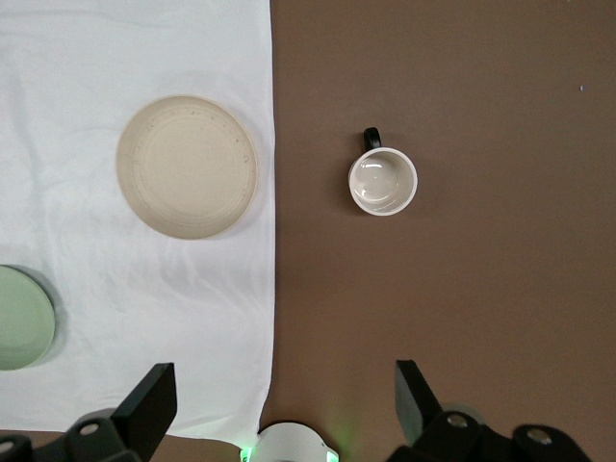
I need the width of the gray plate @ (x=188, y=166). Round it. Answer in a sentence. Side to side, the width of the gray plate @ (x=188, y=166) is about 22 cm.
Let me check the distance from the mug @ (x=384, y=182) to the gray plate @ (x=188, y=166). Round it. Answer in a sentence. The Euclidean distance from the mug @ (x=384, y=182) to the gray plate @ (x=188, y=166) measures 32 cm.
